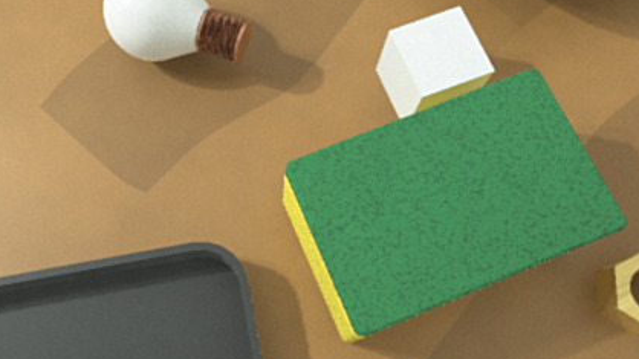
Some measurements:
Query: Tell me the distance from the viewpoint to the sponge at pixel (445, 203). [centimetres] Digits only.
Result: 19.4
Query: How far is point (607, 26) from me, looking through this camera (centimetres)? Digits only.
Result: 26.7
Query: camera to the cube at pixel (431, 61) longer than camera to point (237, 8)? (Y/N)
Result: N
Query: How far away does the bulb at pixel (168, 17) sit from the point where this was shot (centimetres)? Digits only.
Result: 21.8
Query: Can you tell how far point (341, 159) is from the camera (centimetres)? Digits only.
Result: 19.7
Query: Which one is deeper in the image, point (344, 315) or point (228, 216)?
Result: point (228, 216)
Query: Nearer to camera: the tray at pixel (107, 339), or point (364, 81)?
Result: tray at pixel (107, 339)
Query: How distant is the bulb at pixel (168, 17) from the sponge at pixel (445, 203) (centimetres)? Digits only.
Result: 11.9
